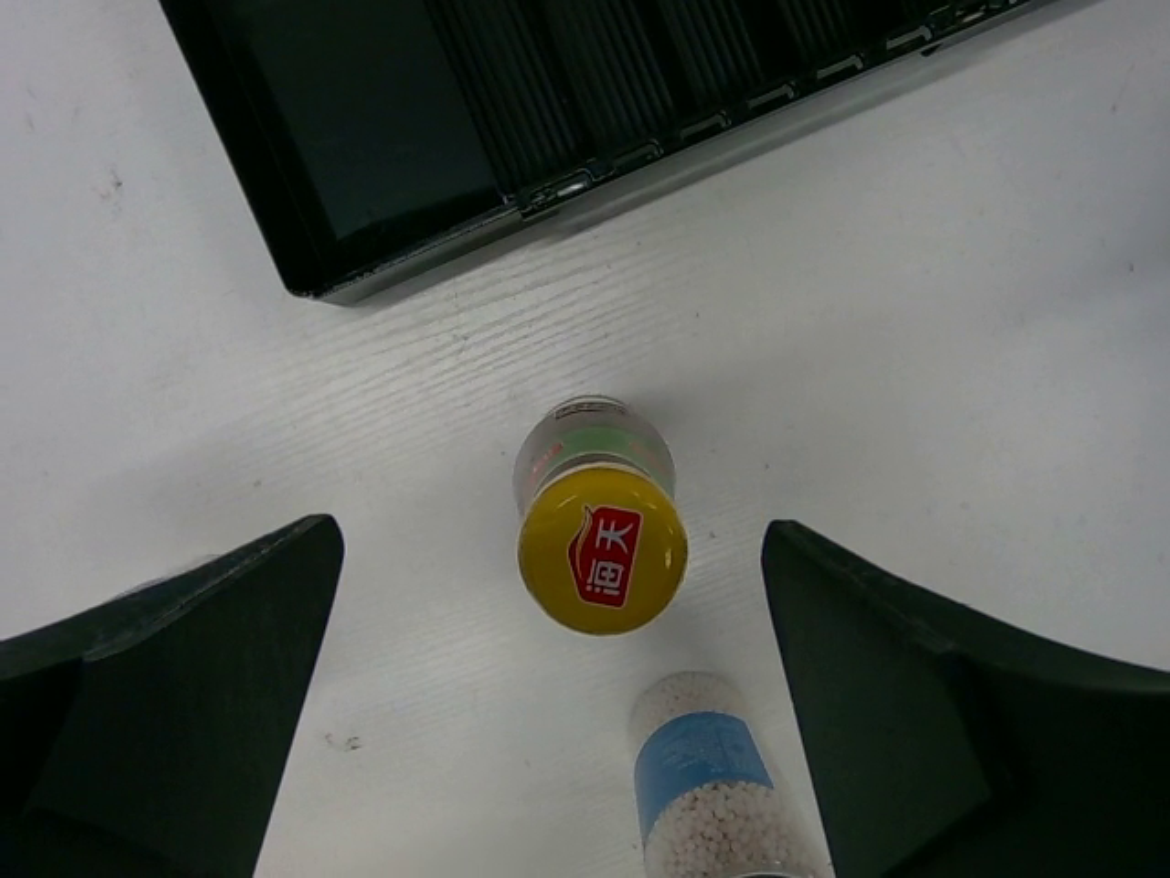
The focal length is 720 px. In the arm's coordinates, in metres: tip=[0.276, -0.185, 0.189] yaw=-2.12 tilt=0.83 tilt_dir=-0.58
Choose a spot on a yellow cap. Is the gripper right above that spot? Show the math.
Yellow cap: at (602, 546)
Spot straight below the gripper: (551, 531)
Gap right in the image ≈ 0.009 m
Gap up in the image ≈ 0.000 m
Image right, in the arm's axes = (cos(yaw), sin(yaw)) = (cos(-2.12), sin(-2.12)) = (-0.522, -0.853)
Image up, in the arm's axes = (-sin(yaw), cos(yaw)) = (0.853, -0.522)
Move = gap right × image right + gap up × image up = 0.009 × (-0.522, -0.853) + 0.000 × (0.853, -0.522) = (-0.005, -0.008) m
New position = tip + move = (0.276, -0.185) + (-0.005, -0.008) = (0.271, -0.193) m
Length of the move = √((-0.005)² + (-0.008)²) = 0.009 m
Lined up (within 0.02 m)? 0.009 < 0.02, so yes
